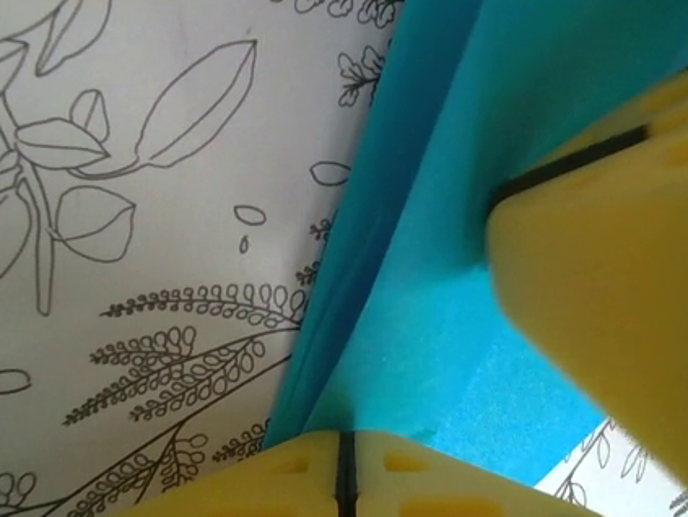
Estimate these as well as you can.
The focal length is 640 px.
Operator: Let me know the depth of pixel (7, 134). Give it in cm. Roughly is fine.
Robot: Approximately 7 cm
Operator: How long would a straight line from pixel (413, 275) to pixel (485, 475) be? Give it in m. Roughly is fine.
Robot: Approximately 0.03 m
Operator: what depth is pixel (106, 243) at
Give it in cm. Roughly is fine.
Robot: Approximately 7 cm
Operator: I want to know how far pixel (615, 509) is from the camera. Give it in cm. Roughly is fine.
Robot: Approximately 13 cm
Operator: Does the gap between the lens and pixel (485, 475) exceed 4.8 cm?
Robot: Yes
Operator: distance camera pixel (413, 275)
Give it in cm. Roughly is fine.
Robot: Approximately 9 cm
